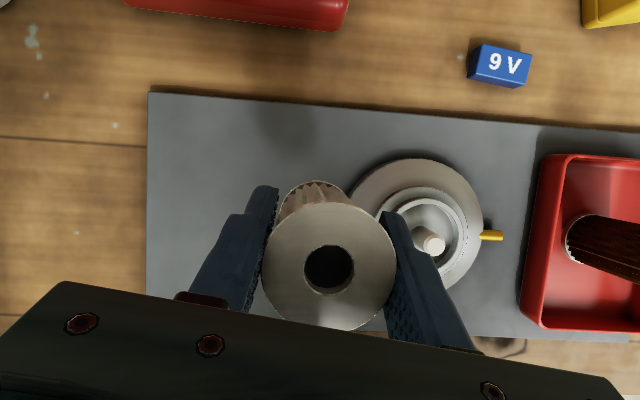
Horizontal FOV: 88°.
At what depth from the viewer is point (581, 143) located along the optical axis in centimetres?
29.7

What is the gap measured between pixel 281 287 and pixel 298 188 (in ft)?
0.319

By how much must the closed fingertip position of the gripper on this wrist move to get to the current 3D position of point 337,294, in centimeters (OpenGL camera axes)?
(0.3, -2.4, 4.0)

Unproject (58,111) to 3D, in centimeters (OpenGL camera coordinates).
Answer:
(-22.2, 7.5, -28.4)

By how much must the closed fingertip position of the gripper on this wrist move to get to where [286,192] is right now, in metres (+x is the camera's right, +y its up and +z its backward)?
(-0.032, 0.015, -0.137)

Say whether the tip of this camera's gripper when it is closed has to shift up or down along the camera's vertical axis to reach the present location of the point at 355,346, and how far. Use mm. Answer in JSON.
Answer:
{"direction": "down", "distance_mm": 19}

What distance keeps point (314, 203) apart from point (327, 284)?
32 mm

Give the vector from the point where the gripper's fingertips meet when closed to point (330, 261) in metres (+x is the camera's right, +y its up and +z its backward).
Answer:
(0.002, -0.019, 0.007)

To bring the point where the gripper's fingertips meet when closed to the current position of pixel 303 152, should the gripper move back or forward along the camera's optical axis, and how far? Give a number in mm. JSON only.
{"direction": "forward", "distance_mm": 133}

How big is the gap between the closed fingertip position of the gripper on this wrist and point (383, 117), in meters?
0.163

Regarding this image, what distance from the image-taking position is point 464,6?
28.9 cm

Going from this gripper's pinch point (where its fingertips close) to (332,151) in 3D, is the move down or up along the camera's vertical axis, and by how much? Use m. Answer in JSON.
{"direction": "up", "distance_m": 0.050}

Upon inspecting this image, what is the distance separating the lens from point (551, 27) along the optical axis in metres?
0.294

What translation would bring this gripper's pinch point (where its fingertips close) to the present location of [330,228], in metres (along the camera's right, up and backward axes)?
(0.000, -0.001, 0.043)

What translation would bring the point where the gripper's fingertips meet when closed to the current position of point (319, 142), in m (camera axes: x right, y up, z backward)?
(-0.003, 0.057, -0.133)

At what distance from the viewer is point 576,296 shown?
311 millimetres

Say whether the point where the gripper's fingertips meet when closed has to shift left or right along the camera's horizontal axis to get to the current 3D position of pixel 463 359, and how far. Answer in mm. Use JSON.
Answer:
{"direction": "right", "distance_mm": 25}

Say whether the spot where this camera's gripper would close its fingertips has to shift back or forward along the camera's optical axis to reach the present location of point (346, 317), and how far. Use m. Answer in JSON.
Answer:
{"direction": "back", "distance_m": 0.039}

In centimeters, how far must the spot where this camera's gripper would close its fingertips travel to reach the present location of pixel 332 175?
14.0

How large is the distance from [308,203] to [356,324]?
4.5cm
